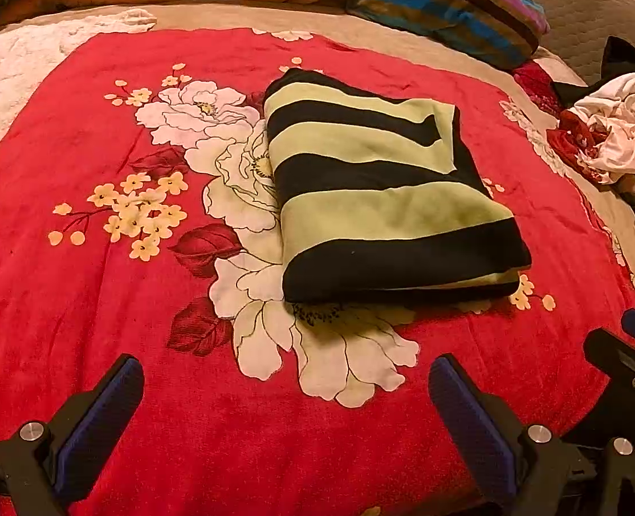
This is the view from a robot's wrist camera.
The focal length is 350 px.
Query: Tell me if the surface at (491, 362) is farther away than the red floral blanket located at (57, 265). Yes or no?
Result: Yes.
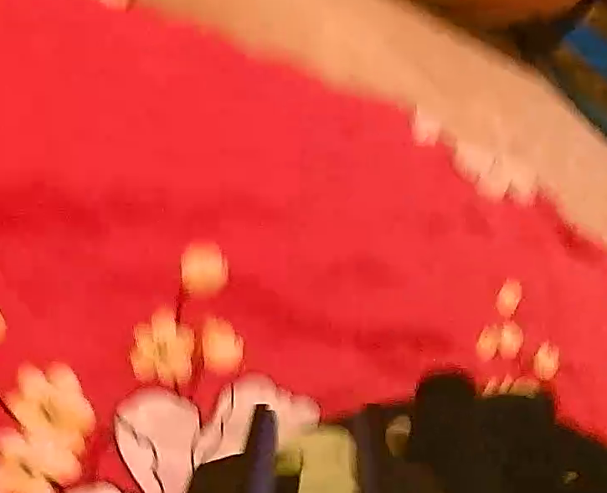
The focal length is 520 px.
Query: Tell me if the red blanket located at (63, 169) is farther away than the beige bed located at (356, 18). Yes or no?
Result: No.
